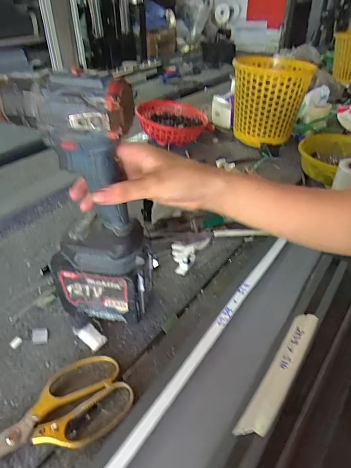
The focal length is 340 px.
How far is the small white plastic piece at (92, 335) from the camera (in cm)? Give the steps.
Edge pixels: (73, 328), (97, 351)
Real size ≈ 4.0 cm
Apparent size = √((97 - 73)² + (351 - 328)²) = 33 px
Depth = focal length × real size / apparent size = 340 × 4.0 / 33 = 41.2 cm
